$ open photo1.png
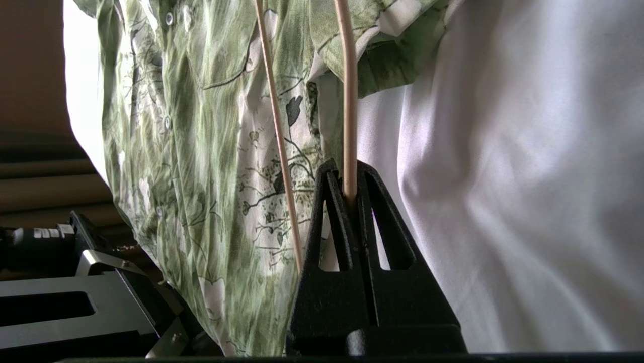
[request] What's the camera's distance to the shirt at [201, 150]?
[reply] ~28.9 cm
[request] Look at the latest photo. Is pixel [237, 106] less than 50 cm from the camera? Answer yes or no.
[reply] yes
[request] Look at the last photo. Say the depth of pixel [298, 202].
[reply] ~20.1 cm
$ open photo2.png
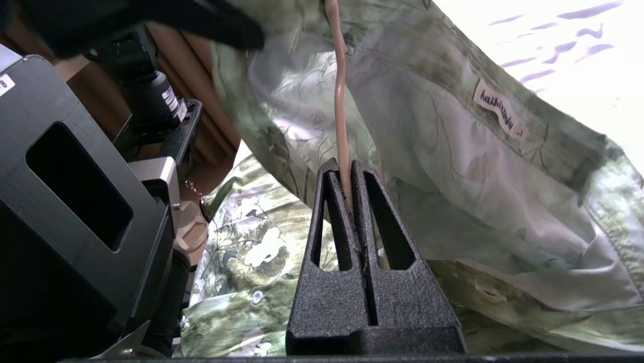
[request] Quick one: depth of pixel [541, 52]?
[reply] ~41.1 cm
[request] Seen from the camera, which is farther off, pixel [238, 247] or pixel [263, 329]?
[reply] pixel [238, 247]
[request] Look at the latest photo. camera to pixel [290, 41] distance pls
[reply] ~15.6 cm
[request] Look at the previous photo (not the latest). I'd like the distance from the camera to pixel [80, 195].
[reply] ~135.2 cm
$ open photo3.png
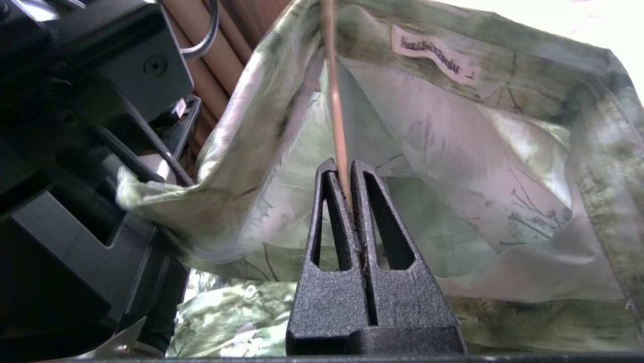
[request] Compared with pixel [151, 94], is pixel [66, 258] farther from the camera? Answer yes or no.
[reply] yes
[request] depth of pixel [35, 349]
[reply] ~33.3 cm
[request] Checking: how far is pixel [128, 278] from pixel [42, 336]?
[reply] ~9.3 cm
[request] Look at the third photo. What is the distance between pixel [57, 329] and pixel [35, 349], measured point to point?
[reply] ~2.4 cm
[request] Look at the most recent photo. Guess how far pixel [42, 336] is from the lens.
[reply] ~34.3 cm
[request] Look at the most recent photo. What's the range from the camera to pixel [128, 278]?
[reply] ~38.4 cm
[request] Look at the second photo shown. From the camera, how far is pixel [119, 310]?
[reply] ~35.9 cm
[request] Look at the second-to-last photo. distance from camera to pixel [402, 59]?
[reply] ~15.1 cm
